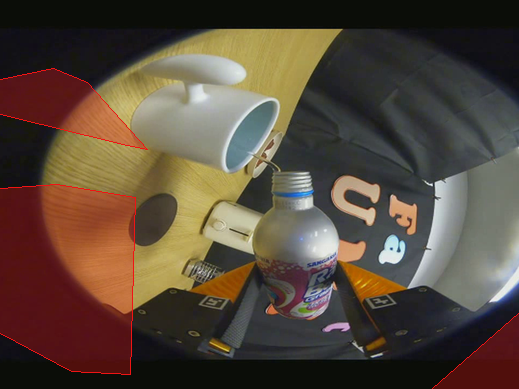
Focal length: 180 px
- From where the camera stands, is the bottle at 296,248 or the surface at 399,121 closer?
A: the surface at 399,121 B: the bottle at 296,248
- B
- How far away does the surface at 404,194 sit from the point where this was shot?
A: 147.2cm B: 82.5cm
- B
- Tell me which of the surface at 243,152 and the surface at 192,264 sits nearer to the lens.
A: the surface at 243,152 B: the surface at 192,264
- A
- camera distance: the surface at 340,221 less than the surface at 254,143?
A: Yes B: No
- B
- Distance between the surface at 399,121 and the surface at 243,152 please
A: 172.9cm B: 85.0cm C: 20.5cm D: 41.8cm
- B
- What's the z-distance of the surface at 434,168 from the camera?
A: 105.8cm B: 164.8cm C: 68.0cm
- C
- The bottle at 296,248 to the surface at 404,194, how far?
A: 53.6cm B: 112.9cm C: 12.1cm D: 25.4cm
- B
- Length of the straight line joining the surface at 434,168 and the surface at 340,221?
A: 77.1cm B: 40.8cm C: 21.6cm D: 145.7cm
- A
